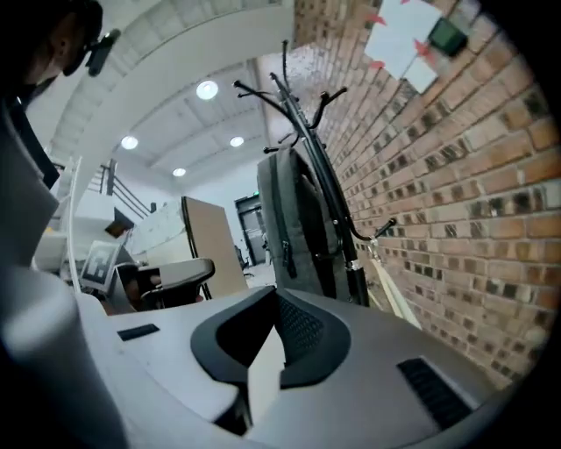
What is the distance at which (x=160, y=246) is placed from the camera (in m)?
1.16

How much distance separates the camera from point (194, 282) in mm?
155

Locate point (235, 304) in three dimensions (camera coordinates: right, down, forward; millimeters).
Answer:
(-29, 53, 76)

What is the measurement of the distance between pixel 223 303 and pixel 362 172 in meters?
0.81

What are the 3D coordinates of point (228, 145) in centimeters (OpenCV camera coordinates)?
(-197.7, -299.6, 446.2)

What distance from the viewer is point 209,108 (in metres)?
2.80

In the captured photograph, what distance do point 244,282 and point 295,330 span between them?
2.04 metres

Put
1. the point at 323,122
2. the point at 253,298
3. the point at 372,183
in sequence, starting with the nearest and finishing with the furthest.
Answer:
the point at 253,298, the point at 372,183, the point at 323,122

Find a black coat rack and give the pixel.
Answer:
[303,113]

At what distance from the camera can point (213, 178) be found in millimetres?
4626

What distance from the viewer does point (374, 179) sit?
0.55 meters

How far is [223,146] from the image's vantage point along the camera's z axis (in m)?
4.46

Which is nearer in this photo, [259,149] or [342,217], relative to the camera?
[342,217]

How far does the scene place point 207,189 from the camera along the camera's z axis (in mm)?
4608

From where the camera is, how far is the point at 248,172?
461.6 centimetres

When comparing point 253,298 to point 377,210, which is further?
point 377,210

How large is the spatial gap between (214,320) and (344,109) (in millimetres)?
906

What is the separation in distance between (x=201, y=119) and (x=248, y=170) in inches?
91.50
